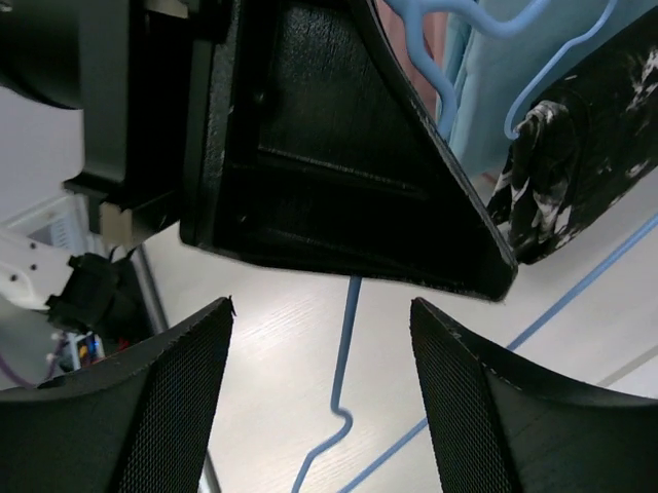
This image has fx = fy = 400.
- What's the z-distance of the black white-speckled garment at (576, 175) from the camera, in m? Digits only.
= 0.289
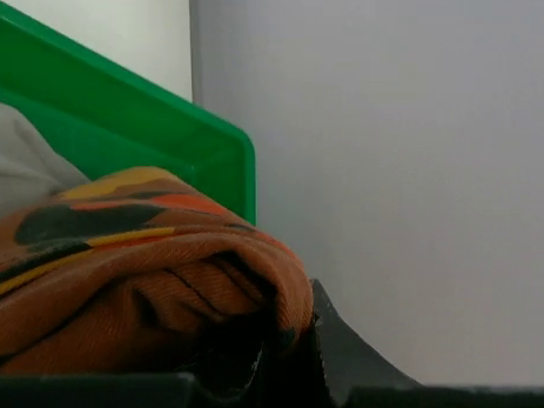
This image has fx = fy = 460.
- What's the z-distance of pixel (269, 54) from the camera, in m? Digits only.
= 0.448
